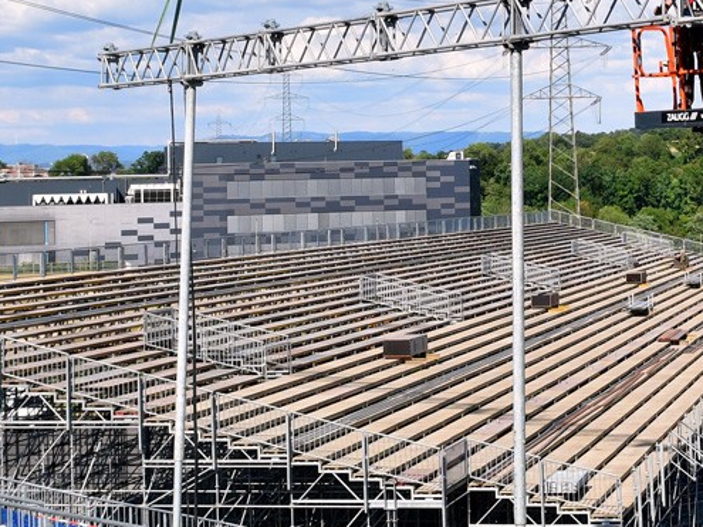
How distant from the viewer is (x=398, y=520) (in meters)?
23.3

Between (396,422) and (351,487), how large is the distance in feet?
7.31

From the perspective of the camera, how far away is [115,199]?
80.3 metres

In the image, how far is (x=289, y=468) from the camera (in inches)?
854

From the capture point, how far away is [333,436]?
23257 mm

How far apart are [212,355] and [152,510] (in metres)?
4.82

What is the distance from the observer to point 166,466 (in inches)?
934

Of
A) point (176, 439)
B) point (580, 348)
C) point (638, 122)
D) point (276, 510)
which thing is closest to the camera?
point (638, 122)

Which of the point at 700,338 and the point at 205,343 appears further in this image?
the point at 700,338

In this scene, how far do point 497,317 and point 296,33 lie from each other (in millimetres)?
18018

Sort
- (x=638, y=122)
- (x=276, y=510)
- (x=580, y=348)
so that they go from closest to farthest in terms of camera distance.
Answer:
(x=638, y=122) → (x=276, y=510) → (x=580, y=348)

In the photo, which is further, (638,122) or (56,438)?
(56,438)

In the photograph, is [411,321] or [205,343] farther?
[411,321]

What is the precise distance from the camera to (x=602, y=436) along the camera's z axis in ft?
80.6

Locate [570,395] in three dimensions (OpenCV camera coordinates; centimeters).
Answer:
(494, 300, 2792)

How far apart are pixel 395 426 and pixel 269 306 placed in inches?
394

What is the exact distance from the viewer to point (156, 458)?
25.2 m

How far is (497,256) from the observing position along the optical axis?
154ft

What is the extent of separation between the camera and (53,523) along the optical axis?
19.0 meters

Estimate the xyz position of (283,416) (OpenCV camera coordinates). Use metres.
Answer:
(-1.11, 2.72, 23.41)

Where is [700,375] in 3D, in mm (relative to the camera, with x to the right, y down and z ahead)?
(8937, 2952, 31162)

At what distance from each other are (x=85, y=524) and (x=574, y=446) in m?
8.87

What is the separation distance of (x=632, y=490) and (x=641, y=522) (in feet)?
1.79
